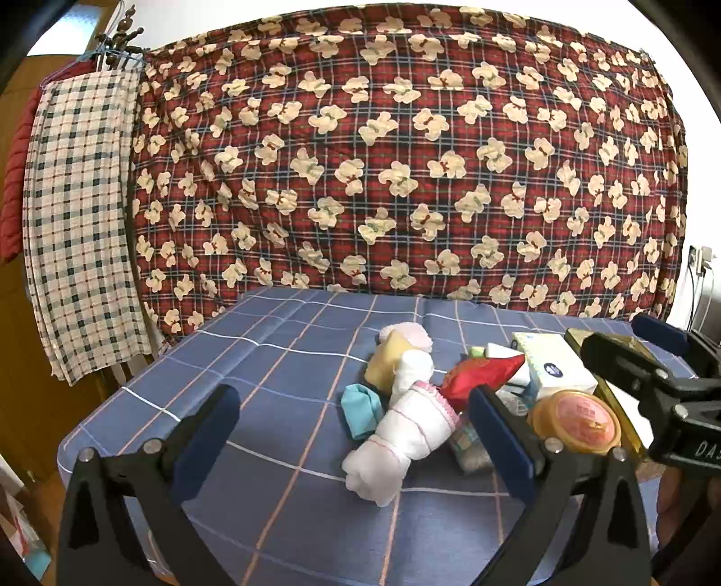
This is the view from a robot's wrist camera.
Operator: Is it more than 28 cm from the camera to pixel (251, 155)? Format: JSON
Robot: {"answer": true}
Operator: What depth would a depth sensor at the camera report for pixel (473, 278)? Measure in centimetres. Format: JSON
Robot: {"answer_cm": 55.6}
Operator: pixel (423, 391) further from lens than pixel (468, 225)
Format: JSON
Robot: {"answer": false}
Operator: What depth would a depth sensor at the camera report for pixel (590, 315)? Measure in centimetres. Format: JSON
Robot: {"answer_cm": 52.7}
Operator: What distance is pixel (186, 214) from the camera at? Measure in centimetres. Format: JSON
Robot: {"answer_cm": 63.2}
